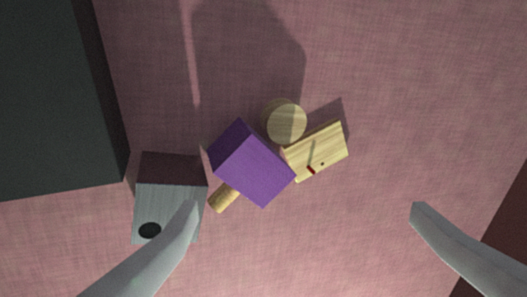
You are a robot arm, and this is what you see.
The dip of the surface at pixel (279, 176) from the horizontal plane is 0 deg.
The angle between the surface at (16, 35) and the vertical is 90 deg.
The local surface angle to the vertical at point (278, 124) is 90 deg.
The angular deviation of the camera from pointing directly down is 31 deg.
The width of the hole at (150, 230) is 0.02 meters.
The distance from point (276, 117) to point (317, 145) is 0.08 meters.
